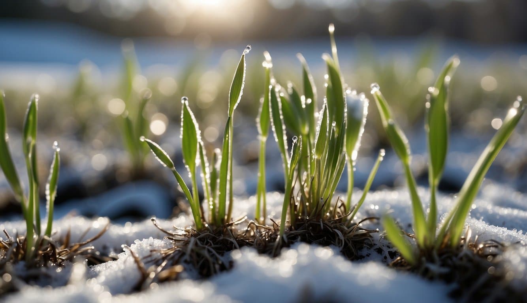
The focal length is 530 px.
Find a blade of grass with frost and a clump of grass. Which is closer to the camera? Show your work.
Blade of grass with frost: pixel (437, 135), depth ≈ 20.3 cm
Clump of grass: pixel (319, 147), depth ≈ 23.3 cm
Depths: 20.3 < 23.3
Closer: blade of grass with frost
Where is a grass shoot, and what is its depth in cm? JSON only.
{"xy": [198, 156], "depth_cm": 24.6}
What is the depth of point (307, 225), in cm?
24.0
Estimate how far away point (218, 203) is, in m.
0.24
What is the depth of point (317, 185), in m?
0.24
